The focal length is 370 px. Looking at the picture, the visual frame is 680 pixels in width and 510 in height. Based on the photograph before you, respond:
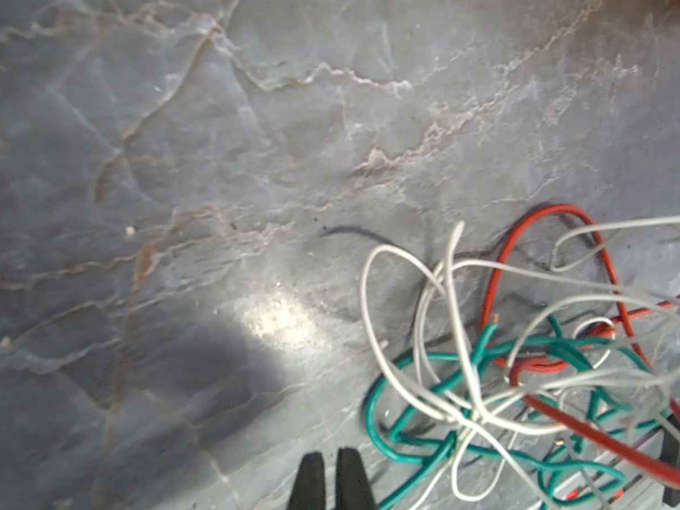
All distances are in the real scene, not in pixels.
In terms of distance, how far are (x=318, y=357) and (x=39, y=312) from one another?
0.073 meters

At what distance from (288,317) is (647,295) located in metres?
0.212

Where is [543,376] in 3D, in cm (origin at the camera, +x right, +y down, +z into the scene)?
(9.1, 5.1, 17.2)

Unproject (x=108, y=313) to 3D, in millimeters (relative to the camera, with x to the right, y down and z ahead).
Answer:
(-55, 13, 87)

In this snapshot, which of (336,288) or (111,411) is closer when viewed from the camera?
(111,411)

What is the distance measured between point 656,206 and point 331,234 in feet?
0.620

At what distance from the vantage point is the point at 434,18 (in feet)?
0.381

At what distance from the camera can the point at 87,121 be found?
0.257 ft

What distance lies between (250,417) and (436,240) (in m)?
0.082

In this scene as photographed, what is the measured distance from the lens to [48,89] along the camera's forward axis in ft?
0.243

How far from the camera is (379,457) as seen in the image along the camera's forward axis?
0.456 feet

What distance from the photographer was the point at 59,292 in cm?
8.1

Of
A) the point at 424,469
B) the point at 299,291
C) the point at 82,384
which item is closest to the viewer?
the point at 82,384

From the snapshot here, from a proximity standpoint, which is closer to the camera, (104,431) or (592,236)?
(104,431)

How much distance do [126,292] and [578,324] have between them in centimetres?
19.5

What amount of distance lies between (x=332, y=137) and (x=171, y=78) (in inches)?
1.69

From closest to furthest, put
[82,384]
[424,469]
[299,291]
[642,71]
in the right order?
[82,384] → [299,291] → [424,469] → [642,71]

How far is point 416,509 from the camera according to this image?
0.508 ft

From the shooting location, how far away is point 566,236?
169mm

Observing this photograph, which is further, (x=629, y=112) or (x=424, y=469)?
(x=629, y=112)

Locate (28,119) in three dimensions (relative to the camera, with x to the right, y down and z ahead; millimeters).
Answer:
(-63, -26, 73)

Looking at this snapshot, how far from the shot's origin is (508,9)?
0.130 metres

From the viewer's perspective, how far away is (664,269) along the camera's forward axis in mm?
220
